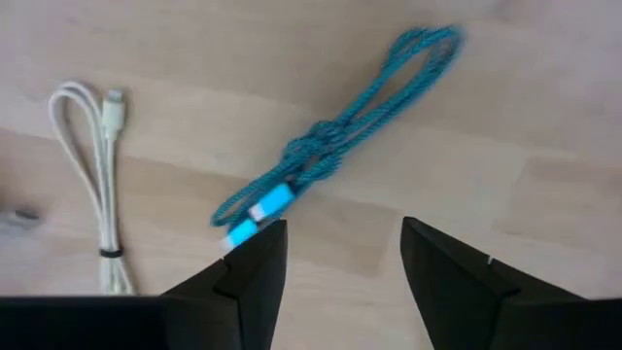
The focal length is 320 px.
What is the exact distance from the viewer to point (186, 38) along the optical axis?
0.477ft

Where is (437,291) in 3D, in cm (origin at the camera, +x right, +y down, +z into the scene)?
(3.2, 2.9, 8.0)

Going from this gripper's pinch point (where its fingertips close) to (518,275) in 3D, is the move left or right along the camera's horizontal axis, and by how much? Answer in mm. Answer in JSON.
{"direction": "right", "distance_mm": 33}

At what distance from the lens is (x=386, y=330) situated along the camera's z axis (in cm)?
20.3

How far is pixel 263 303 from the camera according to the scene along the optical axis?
7.5 cm

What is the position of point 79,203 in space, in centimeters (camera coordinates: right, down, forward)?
(-15.1, 1.7, 20.2)

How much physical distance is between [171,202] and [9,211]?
128 millimetres

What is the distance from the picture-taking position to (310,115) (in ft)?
0.495

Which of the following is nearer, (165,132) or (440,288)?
(440,288)

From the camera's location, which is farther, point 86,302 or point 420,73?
point 420,73

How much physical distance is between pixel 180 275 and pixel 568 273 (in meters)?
0.231

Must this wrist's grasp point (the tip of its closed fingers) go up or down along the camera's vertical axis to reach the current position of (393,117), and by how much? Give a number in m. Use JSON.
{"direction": "up", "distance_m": 0.046}

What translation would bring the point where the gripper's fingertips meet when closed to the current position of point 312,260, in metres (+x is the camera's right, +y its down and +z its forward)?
(-0.011, 0.031, 0.080)

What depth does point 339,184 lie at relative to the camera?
16.4 cm

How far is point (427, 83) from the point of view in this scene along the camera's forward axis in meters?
0.136

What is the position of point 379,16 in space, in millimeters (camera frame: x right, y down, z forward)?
(27, -66, 128)

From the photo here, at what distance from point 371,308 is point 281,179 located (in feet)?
0.339

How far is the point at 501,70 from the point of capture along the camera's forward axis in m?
0.129

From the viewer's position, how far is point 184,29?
5.66 inches

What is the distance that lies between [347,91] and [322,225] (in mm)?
74

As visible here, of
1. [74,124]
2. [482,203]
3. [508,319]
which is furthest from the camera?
[74,124]

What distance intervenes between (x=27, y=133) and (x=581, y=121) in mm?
288

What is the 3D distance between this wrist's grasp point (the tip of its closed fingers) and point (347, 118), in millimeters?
61

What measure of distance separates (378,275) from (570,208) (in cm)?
10.2

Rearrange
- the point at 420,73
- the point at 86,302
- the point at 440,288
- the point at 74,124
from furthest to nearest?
the point at 74,124 → the point at 420,73 → the point at 440,288 → the point at 86,302

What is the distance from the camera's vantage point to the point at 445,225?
0.163m
